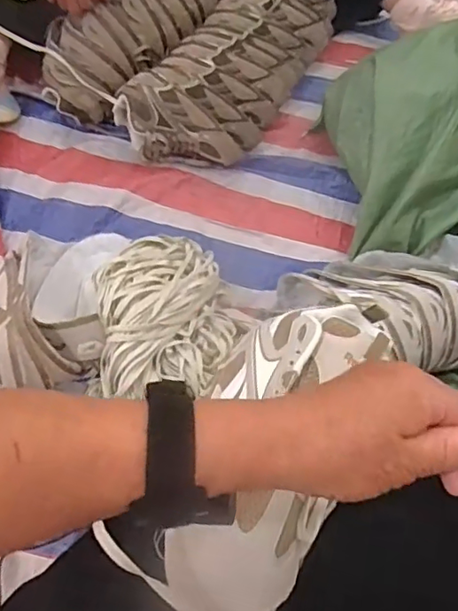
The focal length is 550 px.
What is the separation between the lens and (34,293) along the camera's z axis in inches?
34.68

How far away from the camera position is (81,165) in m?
1.031

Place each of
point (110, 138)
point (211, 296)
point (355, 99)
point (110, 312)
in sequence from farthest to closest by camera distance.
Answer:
point (110, 138) → point (355, 99) → point (211, 296) → point (110, 312)

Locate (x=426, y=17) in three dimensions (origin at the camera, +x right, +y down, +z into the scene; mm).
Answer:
(395, -577, 1079)

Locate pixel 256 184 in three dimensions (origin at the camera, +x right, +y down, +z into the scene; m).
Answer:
(0.052, -0.229, 1.035)

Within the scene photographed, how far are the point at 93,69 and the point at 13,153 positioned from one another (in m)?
0.215

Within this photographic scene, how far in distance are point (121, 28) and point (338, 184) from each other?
1.628ft

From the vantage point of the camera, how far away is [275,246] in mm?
969

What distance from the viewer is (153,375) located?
741mm

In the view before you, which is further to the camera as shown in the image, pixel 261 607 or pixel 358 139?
pixel 358 139

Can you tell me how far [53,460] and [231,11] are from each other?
1.002 m

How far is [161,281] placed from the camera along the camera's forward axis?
76.4 centimetres

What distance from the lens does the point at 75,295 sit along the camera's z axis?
0.885m

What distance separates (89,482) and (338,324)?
24.9cm

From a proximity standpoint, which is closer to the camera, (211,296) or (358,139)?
(211,296)

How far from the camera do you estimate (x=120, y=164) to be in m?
1.037

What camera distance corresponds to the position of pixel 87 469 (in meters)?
0.235

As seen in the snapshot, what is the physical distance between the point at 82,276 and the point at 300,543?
2.038 feet

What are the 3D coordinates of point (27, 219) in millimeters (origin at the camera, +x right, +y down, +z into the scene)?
(-354, -152, 971)

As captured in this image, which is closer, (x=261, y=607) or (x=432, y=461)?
(x=432, y=461)

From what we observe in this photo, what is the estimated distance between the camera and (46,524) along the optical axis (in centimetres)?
23.3

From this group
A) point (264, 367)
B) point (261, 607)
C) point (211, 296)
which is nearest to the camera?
point (261, 607)

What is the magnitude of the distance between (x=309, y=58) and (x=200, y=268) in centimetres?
58.3
